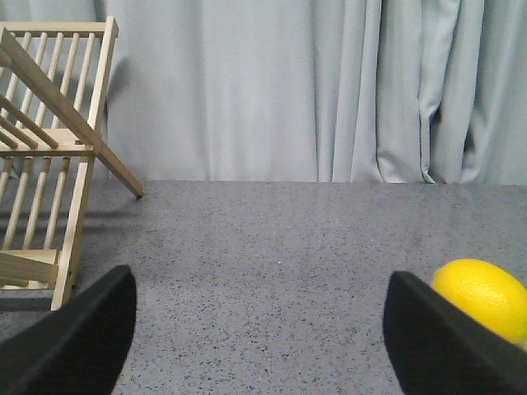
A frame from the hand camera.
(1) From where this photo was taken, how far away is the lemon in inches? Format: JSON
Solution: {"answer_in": 13.5}
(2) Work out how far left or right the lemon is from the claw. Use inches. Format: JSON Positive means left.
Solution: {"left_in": -7.4}
